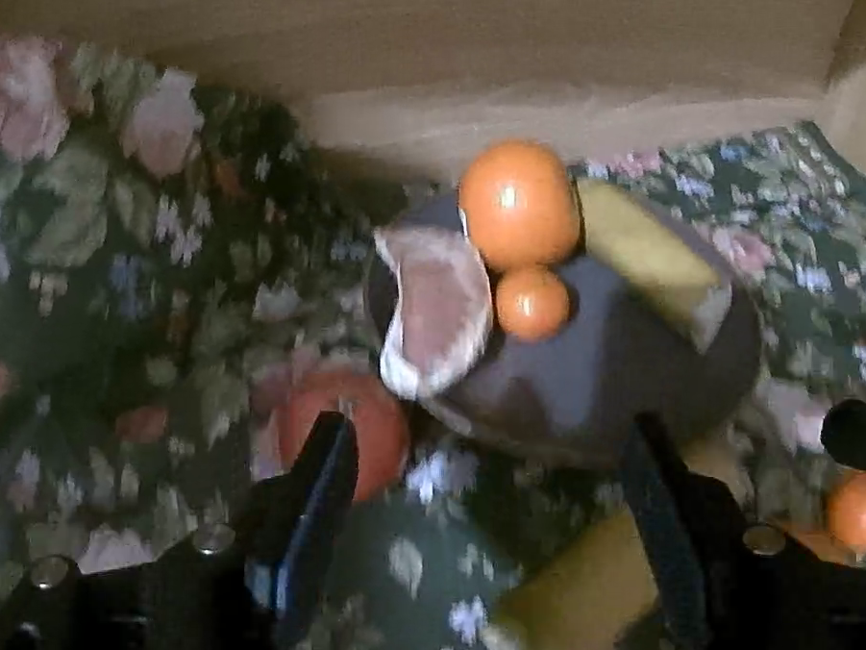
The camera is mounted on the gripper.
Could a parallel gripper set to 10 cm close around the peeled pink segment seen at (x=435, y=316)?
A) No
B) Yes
B

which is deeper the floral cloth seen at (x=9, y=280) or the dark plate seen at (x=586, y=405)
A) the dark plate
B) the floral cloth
A

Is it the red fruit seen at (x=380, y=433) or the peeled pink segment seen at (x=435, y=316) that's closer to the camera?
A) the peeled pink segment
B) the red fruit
B

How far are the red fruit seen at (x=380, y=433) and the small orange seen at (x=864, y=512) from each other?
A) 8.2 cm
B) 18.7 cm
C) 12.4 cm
B

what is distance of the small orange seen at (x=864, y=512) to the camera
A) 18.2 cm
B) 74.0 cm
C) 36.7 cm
A

